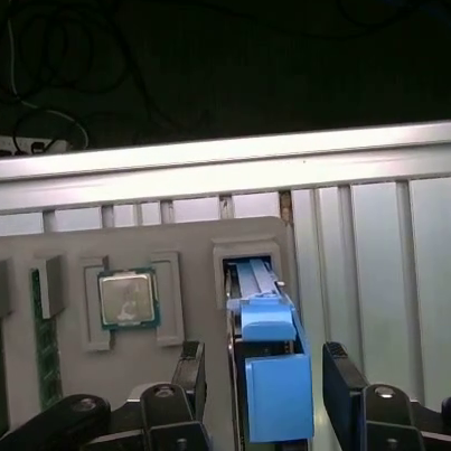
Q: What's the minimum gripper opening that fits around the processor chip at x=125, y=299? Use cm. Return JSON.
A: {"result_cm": 3.7}
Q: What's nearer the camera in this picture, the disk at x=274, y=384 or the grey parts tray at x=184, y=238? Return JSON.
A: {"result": "disk"}
